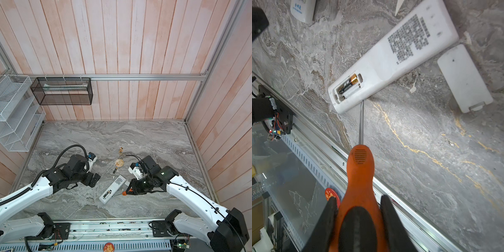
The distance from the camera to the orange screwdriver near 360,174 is 0.096 meters.
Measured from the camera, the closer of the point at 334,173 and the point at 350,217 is the point at 350,217.
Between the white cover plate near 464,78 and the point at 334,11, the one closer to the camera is the white cover plate near 464,78.
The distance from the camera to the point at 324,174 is 0.322 meters.
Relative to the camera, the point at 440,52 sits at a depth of 0.162 meters.
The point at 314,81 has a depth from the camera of 0.271 meters.
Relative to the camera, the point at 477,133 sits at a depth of 0.163 meters.
